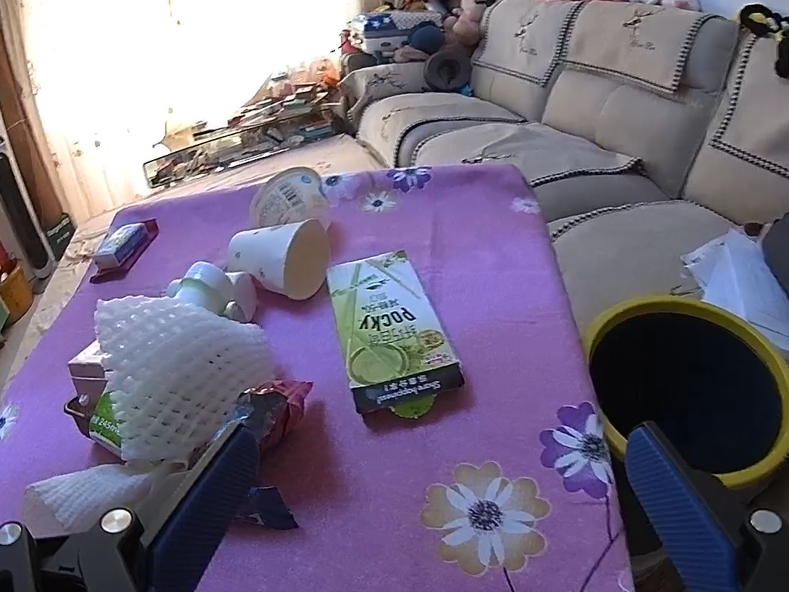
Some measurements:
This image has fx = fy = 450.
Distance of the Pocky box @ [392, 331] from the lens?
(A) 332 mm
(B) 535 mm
(A)

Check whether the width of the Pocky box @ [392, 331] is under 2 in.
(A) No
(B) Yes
(A)

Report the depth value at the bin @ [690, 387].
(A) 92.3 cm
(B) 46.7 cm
(B)

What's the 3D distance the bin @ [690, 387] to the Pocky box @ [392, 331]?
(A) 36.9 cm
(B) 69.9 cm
(A)

